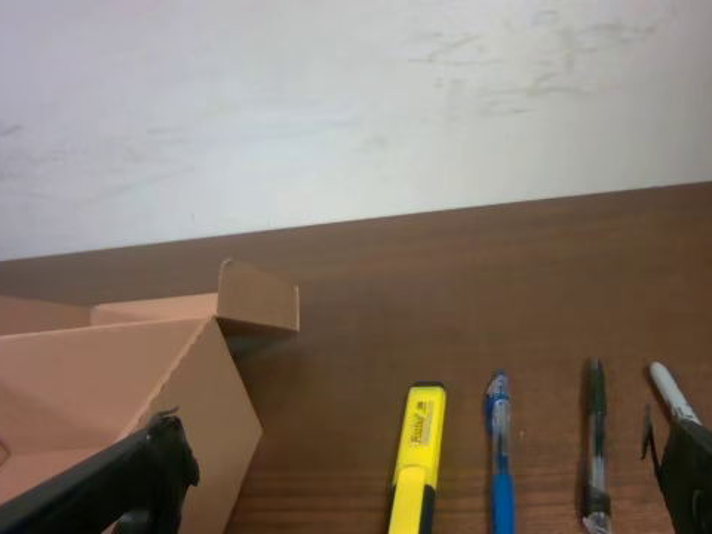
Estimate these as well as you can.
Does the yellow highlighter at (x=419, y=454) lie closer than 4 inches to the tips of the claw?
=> no
